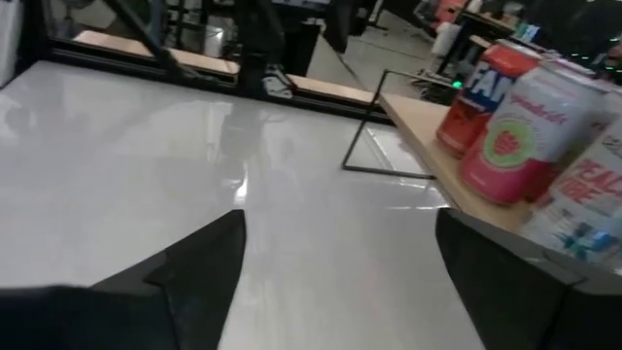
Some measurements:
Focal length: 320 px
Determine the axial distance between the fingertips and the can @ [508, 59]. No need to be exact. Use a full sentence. Along the tool axis, the can @ [508, 59] sits beyond the tool tip by 23cm.
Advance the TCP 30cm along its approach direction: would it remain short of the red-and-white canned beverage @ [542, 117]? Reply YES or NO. NO
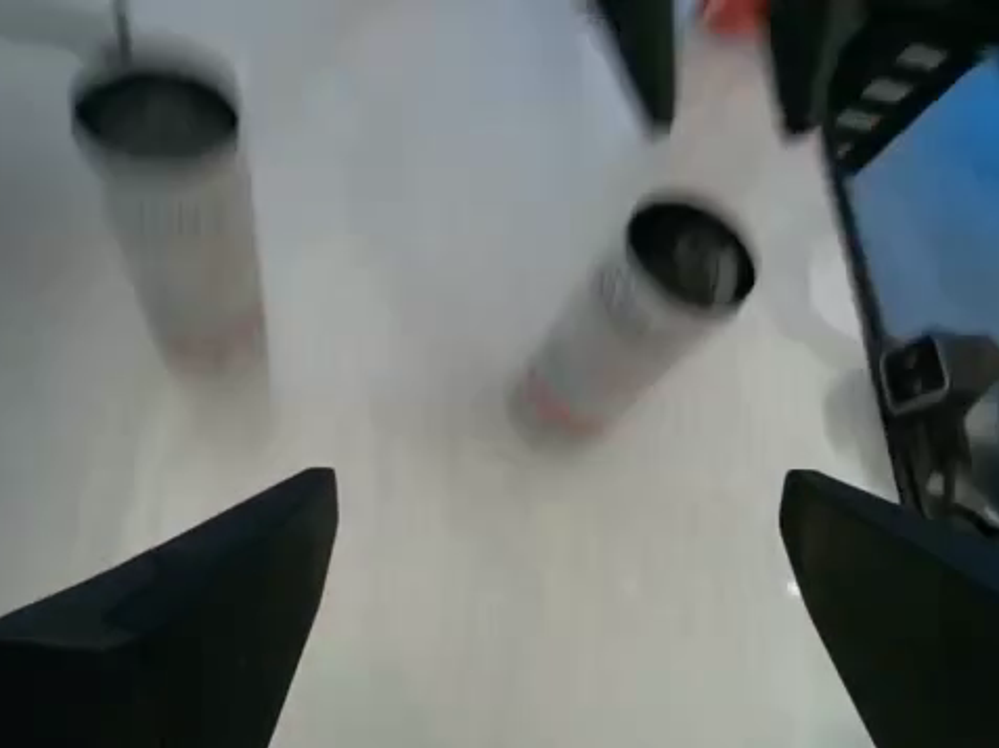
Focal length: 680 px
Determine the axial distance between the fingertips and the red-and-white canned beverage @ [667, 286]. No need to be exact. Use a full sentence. Along the tool axis, the red-and-white canned beverage @ [667, 286] sits beyond the tool tip by 15cm.
